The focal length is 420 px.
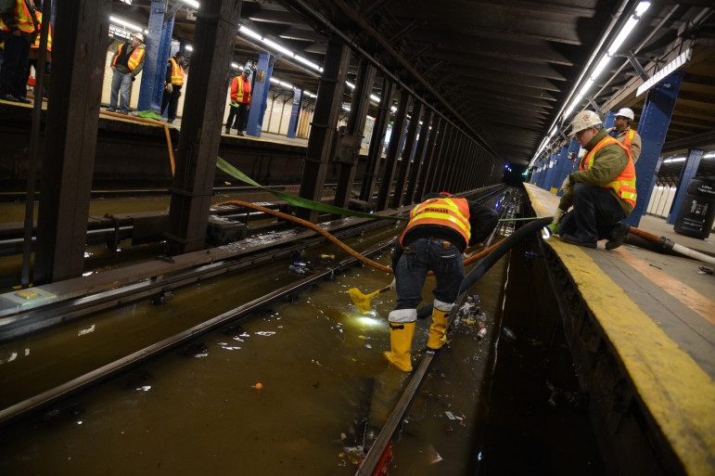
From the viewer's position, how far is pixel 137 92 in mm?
22688

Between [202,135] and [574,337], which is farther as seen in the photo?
[202,135]

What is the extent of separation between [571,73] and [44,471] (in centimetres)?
1165

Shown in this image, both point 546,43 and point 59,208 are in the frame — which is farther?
point 546,43

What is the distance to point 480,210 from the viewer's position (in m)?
3.83

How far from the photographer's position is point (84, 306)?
337cm

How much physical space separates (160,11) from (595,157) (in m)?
13.4

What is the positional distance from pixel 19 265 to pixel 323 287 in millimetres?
3216

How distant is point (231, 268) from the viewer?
5.14 m

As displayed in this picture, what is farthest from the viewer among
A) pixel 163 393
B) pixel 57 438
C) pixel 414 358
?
pixel 414 358

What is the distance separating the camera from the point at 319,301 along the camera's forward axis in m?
4.86

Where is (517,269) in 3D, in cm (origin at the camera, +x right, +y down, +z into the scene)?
(353, 69, 922)

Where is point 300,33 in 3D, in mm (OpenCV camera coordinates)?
(-1388, -4925, 10109)

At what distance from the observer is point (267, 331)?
153 inches

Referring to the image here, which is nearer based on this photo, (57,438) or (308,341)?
(57,438)

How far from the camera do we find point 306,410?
286cm

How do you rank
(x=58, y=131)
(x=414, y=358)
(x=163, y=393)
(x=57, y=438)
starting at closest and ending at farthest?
(x=57, y=438)
(x=163, y=393)
(x=58, y=131)
(x=414, y=358)

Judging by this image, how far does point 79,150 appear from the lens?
3.40 meters

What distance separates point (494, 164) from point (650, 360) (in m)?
43.3

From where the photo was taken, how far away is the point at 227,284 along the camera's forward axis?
492 centimetres

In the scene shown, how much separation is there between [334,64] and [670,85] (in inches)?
285

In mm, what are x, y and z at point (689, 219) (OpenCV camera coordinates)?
(9525, -532, 12016)

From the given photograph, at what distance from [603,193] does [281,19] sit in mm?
7480
